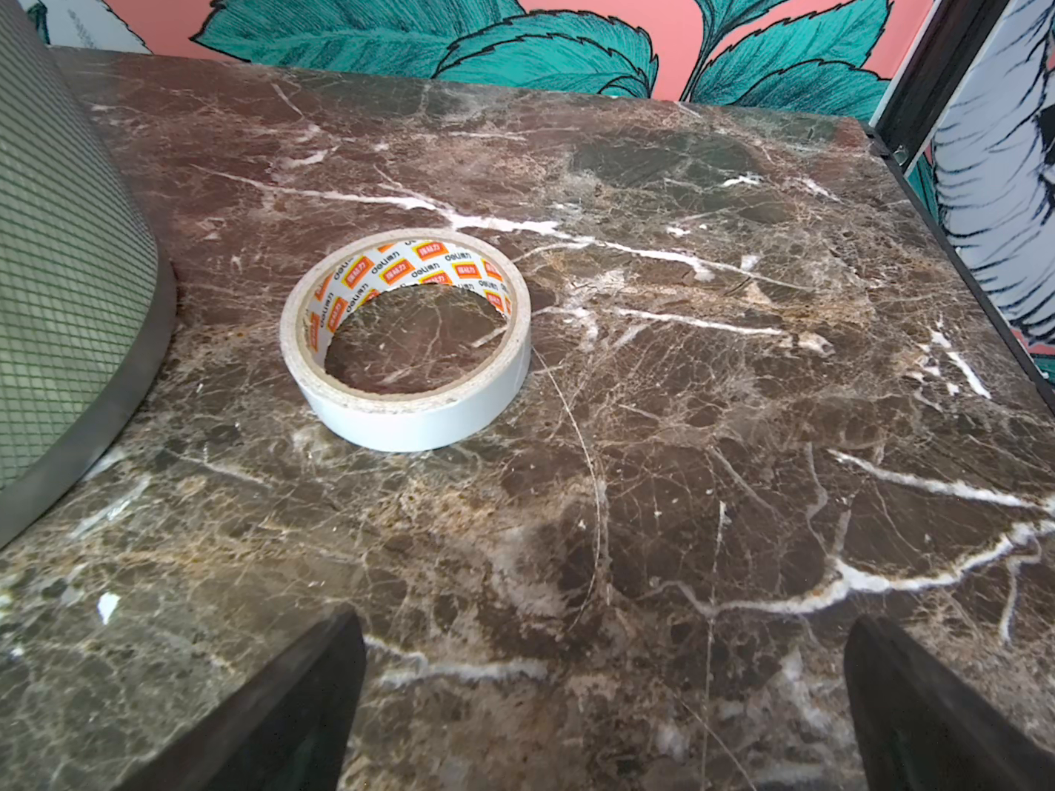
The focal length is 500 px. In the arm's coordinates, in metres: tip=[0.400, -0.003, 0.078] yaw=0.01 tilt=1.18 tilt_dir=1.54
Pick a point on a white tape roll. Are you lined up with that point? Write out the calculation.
White tape roll: pixel (415, 422)
Spot straight below the gripper: (573, 708)
Gap right in the image ≈ -0.056 m
Gap up in the image ≈ 0.075 m
Image right, in the arm's axes = (cos(yaw), sin(yaw)) = (cos(0.01), sin(0.01)) = (1.000, 0.010)
Image up, in the arm's axes = (-sin(yaw), cos(yaw)) = (-0.010, 1.000)
Move = gap right × image right + gap up × image up = -0.056 × (1.000, 0.010) + 0.075 × (-0.010, 1.000) = (-0.057, 0.074) m
New position = tip + move = (0.400, -0.003) + (-0.057, 0.074) = (0.343, 0.071) m
Length of the move = √((-0.057)² + 0.074²) = 0.093 m
Lined up (within 0.02 m)? 0.093 ≥ 0.02, so no
